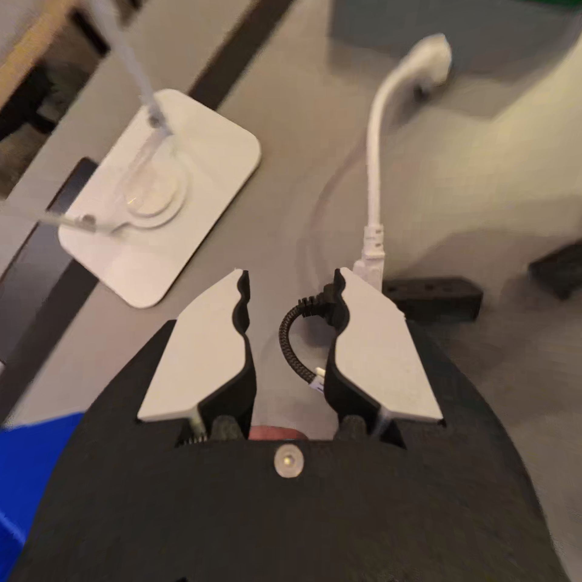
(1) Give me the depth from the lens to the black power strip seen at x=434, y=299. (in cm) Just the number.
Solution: 18.6
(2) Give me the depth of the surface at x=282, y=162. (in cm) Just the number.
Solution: 26.0
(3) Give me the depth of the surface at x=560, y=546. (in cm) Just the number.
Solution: 18.7
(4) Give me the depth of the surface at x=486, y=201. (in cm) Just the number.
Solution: 22.4
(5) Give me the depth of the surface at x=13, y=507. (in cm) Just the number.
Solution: 15.6
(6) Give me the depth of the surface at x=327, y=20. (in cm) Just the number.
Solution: 27.3
